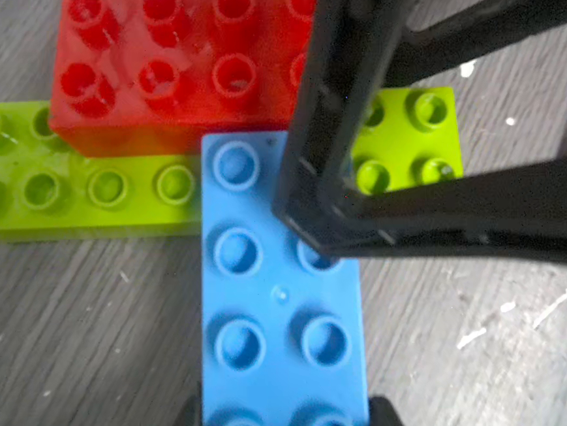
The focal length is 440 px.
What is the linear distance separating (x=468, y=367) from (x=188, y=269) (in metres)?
0.081

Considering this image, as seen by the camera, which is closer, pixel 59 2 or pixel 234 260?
pixel 234 260

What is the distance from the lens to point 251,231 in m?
0.087

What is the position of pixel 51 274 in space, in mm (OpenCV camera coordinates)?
(-64, 16, 123)

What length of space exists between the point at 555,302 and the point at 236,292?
0.095 meters

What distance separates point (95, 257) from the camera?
12.3 centimetres

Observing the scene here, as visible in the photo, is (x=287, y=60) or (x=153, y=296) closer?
(x=287, y=60)

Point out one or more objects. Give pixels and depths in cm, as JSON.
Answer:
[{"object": "red brick", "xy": [184, 65], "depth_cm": 9.5}, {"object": "lime green brick", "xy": [62, 202], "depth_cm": 10.3}, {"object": "blue brick", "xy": [280, 317], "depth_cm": 8.6}]

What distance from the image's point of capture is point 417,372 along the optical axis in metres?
0.122

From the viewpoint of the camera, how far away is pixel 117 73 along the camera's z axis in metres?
0.093

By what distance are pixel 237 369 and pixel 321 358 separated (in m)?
0.016

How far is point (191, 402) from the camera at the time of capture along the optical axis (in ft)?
0.299

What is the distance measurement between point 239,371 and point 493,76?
0.374 feet

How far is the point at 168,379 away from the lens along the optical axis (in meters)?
0.120

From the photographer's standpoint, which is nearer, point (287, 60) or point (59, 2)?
point (287, 60)

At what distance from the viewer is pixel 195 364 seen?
0.120 m

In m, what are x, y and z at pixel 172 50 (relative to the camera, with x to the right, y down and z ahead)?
(-0.025, -0.034, 0.095)

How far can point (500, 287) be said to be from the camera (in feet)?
0.414
